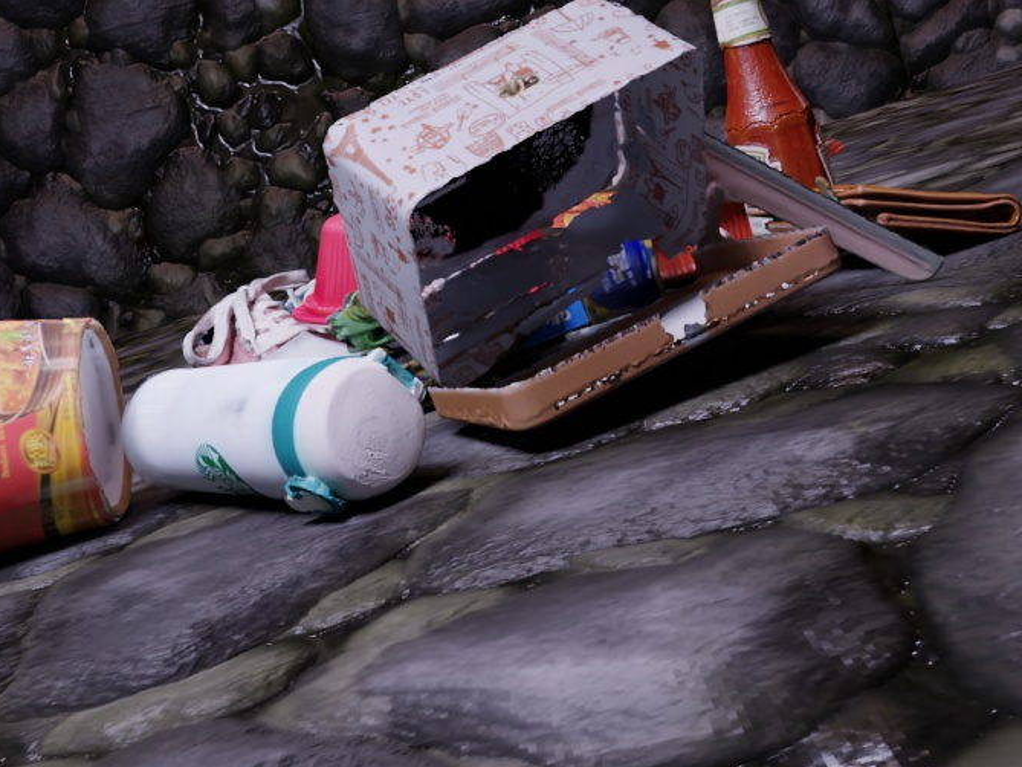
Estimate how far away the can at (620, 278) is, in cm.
88.8
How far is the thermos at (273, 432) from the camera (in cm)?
67.1
